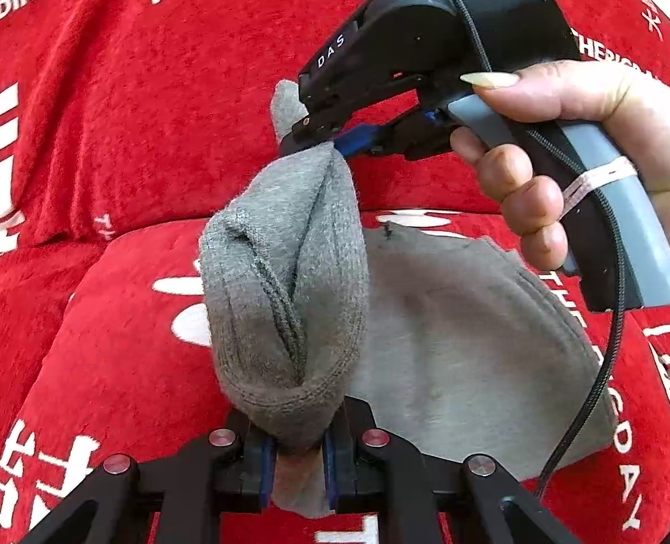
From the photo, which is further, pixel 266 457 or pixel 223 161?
pixel 223 161

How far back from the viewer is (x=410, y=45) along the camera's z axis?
109 millimetres

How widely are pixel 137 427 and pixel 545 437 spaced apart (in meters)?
0.320

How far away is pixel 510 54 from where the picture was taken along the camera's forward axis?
94 millimetres

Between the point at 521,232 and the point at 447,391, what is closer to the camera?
the point at 521,232

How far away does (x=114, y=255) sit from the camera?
378 mm

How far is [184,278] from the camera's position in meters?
0.339

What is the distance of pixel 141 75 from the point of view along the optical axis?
0.970 feet

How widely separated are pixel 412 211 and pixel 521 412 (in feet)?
1.014

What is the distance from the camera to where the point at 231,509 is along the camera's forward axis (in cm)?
6.2

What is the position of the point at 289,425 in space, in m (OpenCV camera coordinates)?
(-0.011, 0.038, 0.079)

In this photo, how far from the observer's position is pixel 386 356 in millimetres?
264

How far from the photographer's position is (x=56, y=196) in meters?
0.345

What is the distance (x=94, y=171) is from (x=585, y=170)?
0.478 m

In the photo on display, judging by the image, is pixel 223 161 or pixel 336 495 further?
pixel 223 161

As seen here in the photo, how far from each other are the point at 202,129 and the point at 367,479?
36.9 cm

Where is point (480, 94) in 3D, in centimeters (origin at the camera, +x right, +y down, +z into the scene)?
(5.3, -6.2, 10.2)
